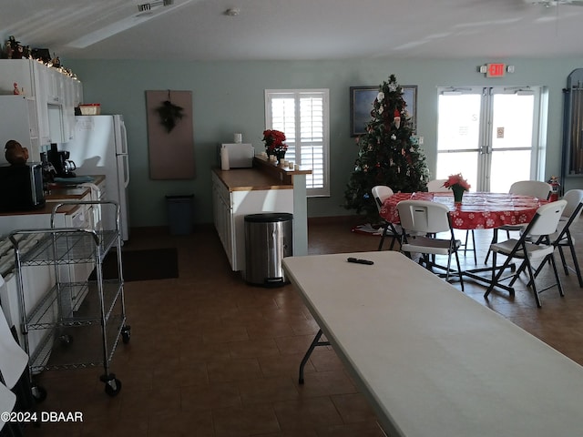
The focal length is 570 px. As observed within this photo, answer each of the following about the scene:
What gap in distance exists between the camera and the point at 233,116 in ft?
27.1

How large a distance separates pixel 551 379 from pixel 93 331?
3.48 metres

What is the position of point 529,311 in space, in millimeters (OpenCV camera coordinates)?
(1900, 745, 4582)

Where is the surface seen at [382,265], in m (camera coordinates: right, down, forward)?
(0.47, 0.24, 2.98)

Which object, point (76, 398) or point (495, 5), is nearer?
point (76, 398)

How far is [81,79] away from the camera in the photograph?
774cm

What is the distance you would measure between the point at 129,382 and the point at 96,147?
433 centimetres

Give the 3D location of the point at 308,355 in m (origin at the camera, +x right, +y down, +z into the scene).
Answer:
(0.10, 0.80, 3.36)

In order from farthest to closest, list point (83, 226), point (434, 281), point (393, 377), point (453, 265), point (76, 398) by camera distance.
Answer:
point (453, 265) > point (83, 226) > point (76, 398) > point (434, 281) > point (393, 377)

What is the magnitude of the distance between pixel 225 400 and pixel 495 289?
3.01 metres

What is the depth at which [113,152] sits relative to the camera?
7.14m

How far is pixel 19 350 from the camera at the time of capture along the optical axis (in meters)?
2.64

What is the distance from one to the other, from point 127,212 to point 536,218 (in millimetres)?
5132

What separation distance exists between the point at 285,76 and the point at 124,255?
3.44m

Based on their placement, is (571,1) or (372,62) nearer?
(571,1)

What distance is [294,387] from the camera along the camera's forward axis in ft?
11.0

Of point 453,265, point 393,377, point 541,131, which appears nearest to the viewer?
point 393,377

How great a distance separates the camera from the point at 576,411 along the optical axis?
147 cm

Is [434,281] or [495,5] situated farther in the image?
[495,5]

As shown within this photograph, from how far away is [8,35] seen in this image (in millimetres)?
5605

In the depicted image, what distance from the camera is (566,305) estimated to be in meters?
4.73

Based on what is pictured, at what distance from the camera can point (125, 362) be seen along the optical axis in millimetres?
3762

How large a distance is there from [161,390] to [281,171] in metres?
3.01
